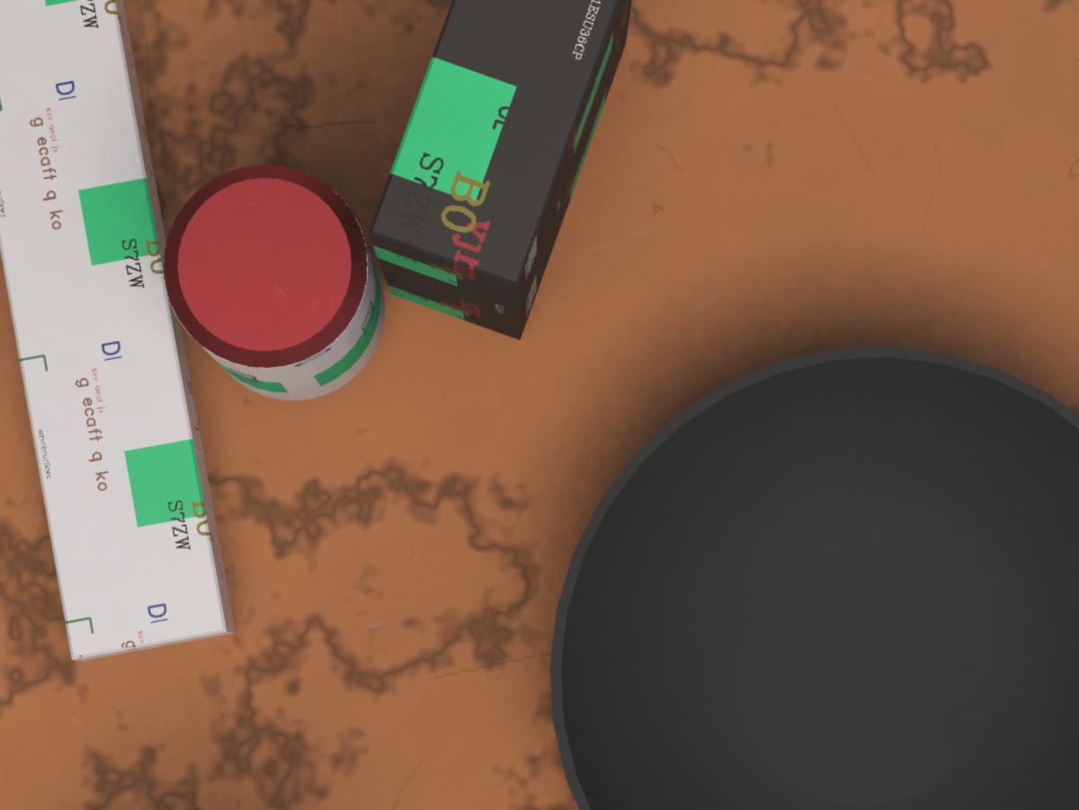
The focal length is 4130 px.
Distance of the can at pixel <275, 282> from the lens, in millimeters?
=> 1068 millimeters
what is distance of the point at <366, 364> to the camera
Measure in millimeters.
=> 1196 millimeters
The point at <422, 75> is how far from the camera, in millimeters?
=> 1207 millimeters
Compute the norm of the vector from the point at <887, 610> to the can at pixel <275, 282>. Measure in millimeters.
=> 229 millimeters
